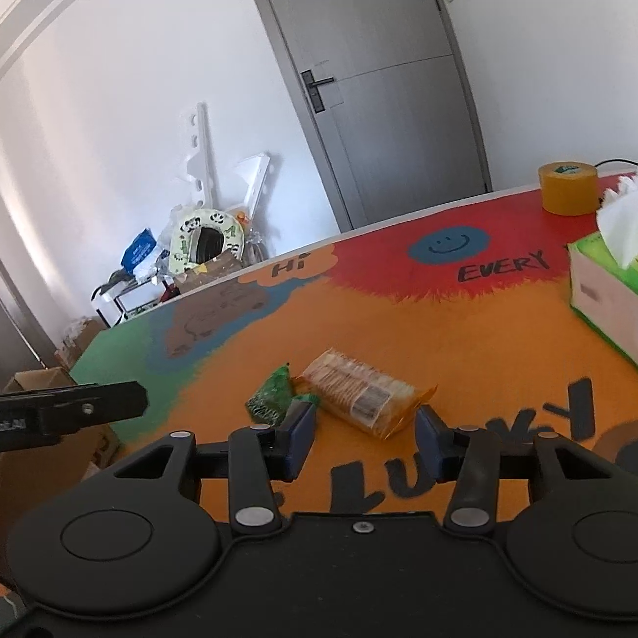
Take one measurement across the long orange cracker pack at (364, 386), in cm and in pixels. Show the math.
True size ≈ 4.0 cm
Opposite edges: (350, 423), (372, 366)
Size in the image = √((372 − 350)² + (423 − 366)²) = 61 px
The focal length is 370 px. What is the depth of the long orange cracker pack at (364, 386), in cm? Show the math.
Depth = focal length × true size / size in the image = 370 × 4.0 / 61 = 24.3 cm
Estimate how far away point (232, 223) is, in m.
1.552
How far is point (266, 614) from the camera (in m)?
0.036
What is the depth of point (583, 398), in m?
0.195
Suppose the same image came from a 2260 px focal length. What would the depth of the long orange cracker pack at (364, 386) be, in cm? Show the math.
Depth = focal length × true size / size in the image = 2260 × 4.0 / 61 = 148.2 cm
